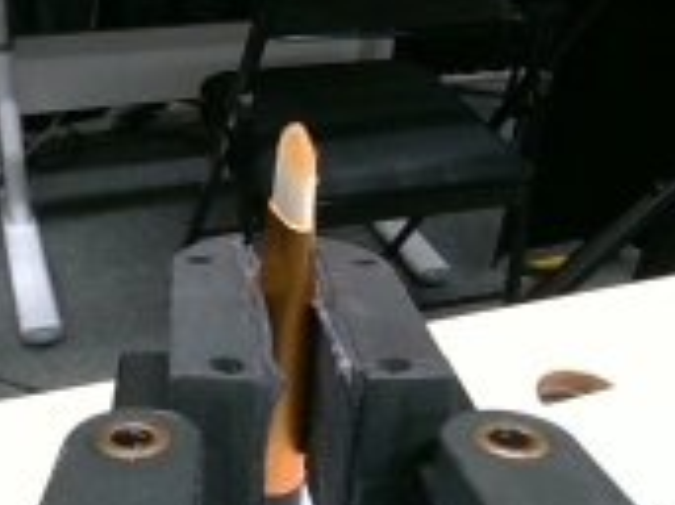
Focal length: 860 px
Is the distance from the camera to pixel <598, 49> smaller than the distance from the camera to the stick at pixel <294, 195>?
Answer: No
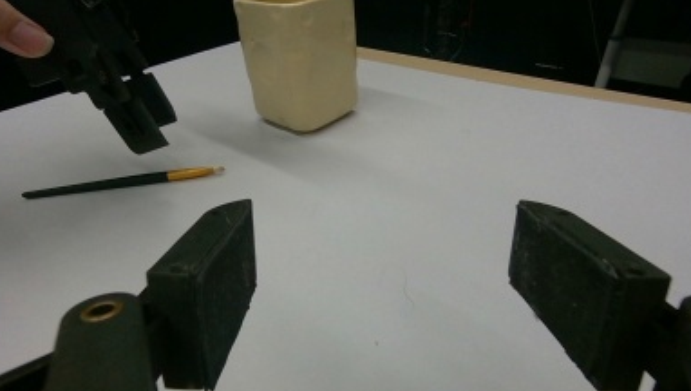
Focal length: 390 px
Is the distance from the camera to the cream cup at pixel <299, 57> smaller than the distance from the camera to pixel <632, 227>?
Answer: No
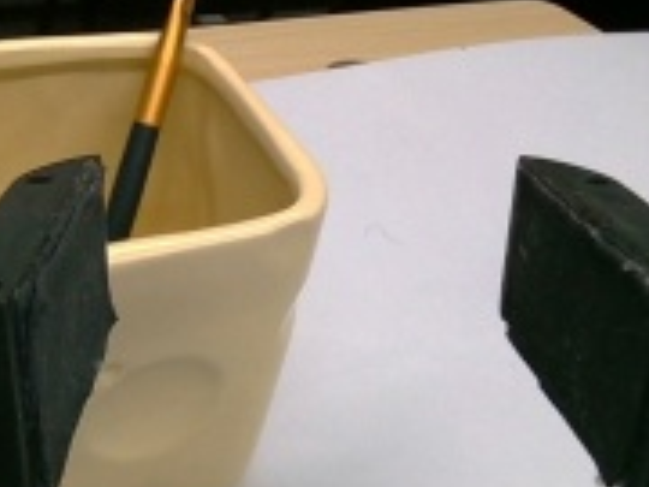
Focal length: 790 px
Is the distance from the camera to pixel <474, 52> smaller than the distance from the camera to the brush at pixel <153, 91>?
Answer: No
